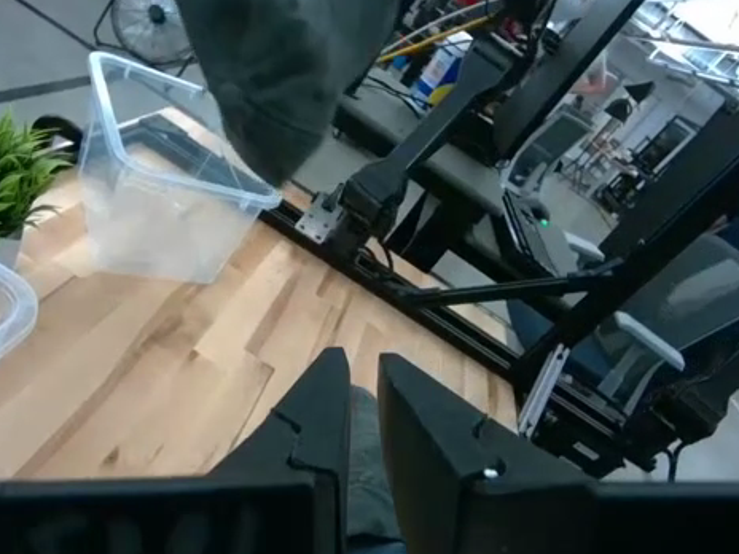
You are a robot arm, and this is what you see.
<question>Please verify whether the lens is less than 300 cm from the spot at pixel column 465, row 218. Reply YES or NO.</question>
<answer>YES</answer>
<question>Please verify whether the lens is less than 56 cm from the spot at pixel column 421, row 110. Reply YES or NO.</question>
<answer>NO</answer>
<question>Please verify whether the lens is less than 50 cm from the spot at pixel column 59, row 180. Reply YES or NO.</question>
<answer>NO</answer>
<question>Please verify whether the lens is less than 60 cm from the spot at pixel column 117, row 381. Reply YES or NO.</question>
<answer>YES</answer>
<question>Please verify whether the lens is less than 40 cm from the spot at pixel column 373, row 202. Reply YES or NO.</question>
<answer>NO</answer>
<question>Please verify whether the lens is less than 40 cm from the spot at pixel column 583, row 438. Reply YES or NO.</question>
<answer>NO</answer>
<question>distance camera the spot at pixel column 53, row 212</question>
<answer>The z-distance from the camera to the spot at pixel column 53, row 212 is 55.2 cm.</answer>
